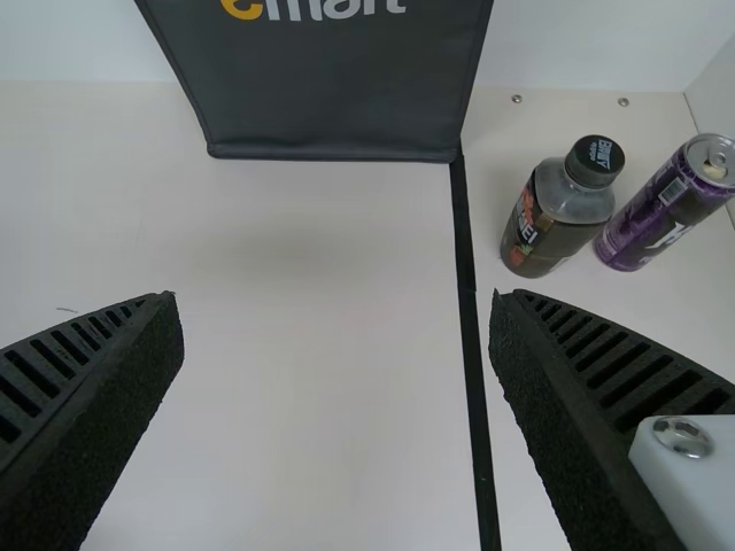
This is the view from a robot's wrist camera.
Determine the physical width of the bottle. Roughly is fine. Tell me briefly.

3in wide.

how far apart the bottle seen at (557, 207) and the purple can seen at (672, 206)
Roughly is fine. Tell me briefly.

Roughly 4in in a straight line.

